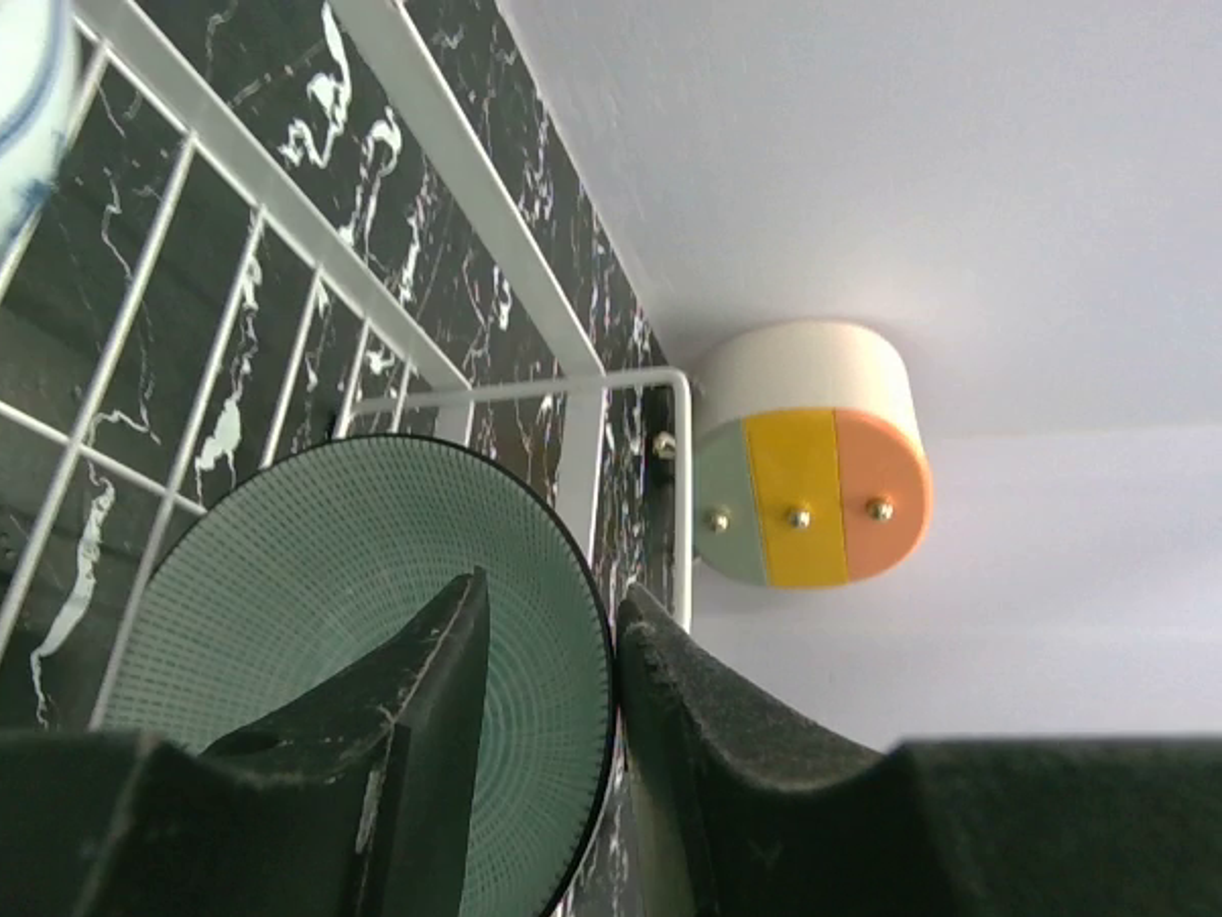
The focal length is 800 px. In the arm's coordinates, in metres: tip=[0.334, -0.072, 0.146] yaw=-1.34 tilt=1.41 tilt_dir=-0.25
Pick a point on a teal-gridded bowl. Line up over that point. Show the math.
Teal-gridded bowl: at (316, 560)
Going straight down, the gripper lands at: (546, 594)
Error right in the picture: about -0.010 m
Error up in the picture: about 0.007 m
Picture right, in the arm's axes = (cos(yaw), sin(yaw)) = (cos(-1.34), sin(-1.34)) = (0.229, -0.973)
Picture up, in the arm's axes = (-sin(yaw), cos(yaw)) = (0.973, 0.229)
Move = error right * picture right + error up * picture up = -0.010 * (0.229, -0.973) + 0.007 * (0.973, 0.229) = (0.005, 0.011) m
Goal = tip + move = (0.334, -0.072) + (0.005, 0.011) = (0.339, -0.061) m
Distance to move = sqrt(0.005^2 + 0.011^2) = 0.012 m
Lined up before the move (within 0.02 m)? 0.012 < 0.02, so yes
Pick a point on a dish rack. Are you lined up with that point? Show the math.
Dish rack: at (131, 45)
Going straight down, the gripper lands at: (546, 594)
Error right in the picture: about -0.033 m
Error up in the picture: about 0.118 m
Picture right, in the arm's axes = (cos(yaw), sin(yaw)) = (cos(-1.34), sin(-1.34)) = (0.229, -0.973)
Picture up, in the arm's axes = (-sin(yaw), cos(yaw)) = (0.973, 0.229)
Move = error right * picture right + error up * picture up = -0.033 * (0.229, -0.973) + 0.118 * (0.973, 0.229) = (0.107, 0.059) m
Goal = tip + move = (0.334, -0.072) + (0.107, 0.059) = (0.441, -0.013) m
Distance to move = sqrt(0.107^2 + 0.059^2) = 0.122 m
Lined up (within 0.02 m)? 0.122 >= 0.02, so no
